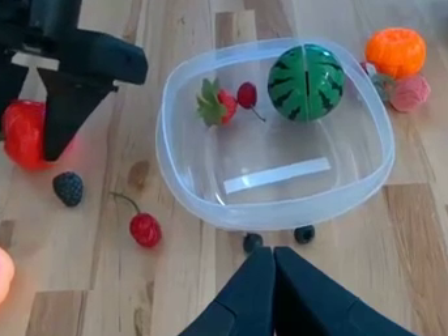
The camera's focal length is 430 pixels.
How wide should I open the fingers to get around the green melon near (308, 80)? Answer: About 2.4 inches across.
